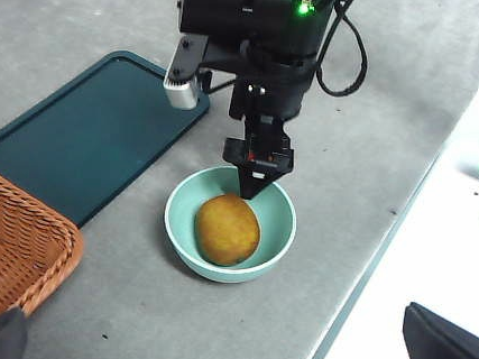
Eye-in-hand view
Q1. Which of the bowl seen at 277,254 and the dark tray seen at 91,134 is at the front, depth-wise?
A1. the bowl

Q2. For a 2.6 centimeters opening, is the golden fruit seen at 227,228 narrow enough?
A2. no

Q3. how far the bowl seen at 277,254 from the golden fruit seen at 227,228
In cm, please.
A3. ~5.2 centimeters

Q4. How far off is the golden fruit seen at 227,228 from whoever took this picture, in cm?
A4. ~47.0 centimeters

